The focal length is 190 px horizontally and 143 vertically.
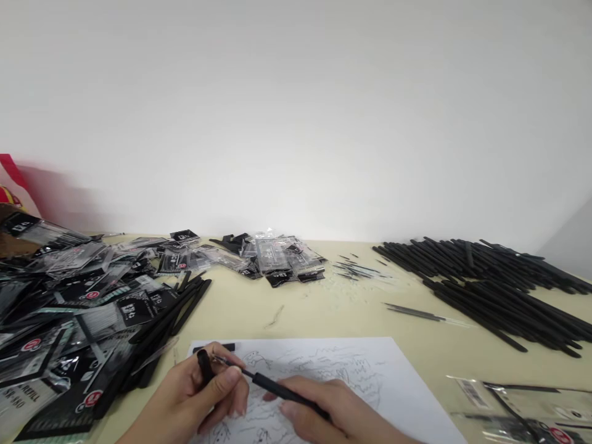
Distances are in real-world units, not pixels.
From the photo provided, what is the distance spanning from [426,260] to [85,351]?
70.0 centimetres

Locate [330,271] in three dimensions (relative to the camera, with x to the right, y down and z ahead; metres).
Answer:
(0.077, 0.158, 0.481)

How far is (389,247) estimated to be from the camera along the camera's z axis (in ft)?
2.082

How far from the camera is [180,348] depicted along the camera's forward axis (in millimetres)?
250

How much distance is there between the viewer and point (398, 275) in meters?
0.501

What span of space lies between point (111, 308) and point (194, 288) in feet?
0.412

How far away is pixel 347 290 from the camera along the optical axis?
424 mm

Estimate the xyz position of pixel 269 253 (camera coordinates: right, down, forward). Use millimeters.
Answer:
(-69, 105, 476)

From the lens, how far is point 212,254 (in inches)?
18.57

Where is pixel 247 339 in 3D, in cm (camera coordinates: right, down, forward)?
(-7.3, 22.9, 27.7)

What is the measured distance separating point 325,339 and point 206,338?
0.581ft

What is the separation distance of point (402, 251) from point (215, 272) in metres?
0.519

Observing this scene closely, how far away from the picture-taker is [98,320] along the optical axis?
9.55 inches

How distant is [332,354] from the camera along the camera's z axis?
0.923 feet

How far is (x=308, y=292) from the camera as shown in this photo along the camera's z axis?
40.0 cm

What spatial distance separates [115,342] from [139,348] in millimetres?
46

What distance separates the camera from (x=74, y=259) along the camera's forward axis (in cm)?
29.5
